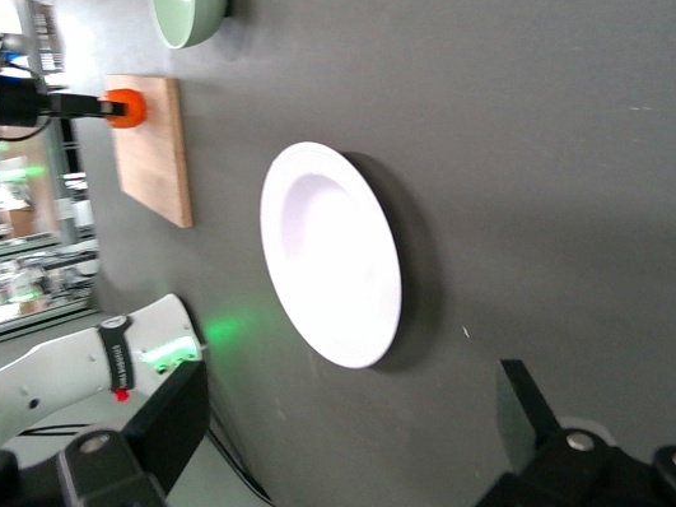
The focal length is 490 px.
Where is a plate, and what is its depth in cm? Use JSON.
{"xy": [330, 252], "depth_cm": 50.7}
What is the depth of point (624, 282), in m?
0.29
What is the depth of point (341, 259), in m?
0.49
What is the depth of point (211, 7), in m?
0.55
